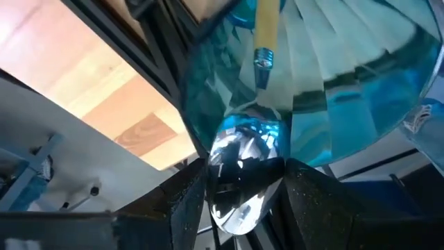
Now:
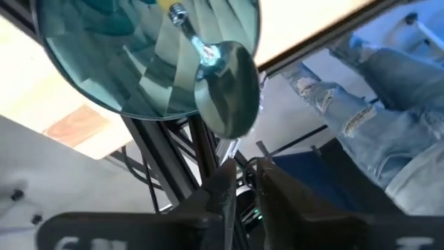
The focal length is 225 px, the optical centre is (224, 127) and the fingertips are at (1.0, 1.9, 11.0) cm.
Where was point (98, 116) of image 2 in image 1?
[164, 125]
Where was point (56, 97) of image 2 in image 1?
[127, 105]
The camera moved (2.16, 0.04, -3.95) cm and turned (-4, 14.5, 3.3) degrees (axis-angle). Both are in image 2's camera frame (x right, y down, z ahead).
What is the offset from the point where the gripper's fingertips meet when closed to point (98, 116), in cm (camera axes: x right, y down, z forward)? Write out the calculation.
Same point in image 1: (164, 125)
Lens distortion: small
Without the rotation = (164, 125) rotated by (4, -14.5, -3.3) degrees = (96, 114)
Parallax in x = 96 - 98 = -2 px, too small to triangulate
Estimated depth ≈ 30.1 cm
Right of the camera = (x - centre x) * depth / focal length = (98 - 224) * 30.1 / 225 = -16.9 cm
Down from the camera = (y - centre y) * depth / focal length = (116 - 127) * 30.1 / 225 = -1.5 cm
Offset = (right, down, depth) - fingertips = (-16.9, -1.5, 30.1) - (1.0, 1.9, 11.0) = (-17.9, -3.4, 19.1) cm
Between the fingers? no
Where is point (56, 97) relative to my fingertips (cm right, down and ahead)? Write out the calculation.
Same point in image 1: (127, 105)
Lens distortion: small, but there's too little parallax to triangulate reliably
Estimated depth ≈ 26.4 cm
Right of the camera ≈ -19.9 cm
Down from the camera ≈ -3.5 cm
Offset = (right, down, depth) - fingertips = (-19.9, -3.5, 26.4) - (1.0, 1.9, 11.0) = (-20.9, -5.4, 15.4) cm
Between the fingers? no
